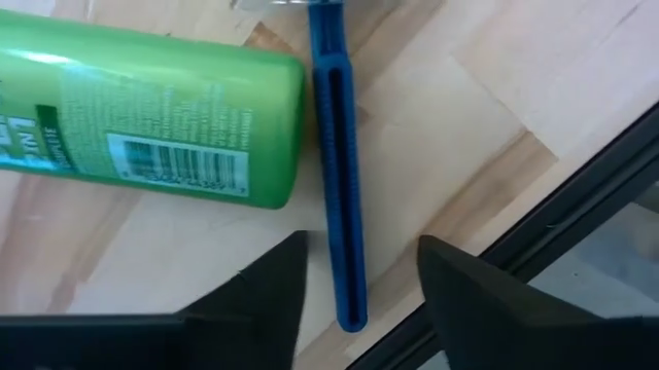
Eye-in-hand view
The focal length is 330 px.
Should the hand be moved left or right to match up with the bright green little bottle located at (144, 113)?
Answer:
left
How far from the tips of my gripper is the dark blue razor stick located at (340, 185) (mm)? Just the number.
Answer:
30
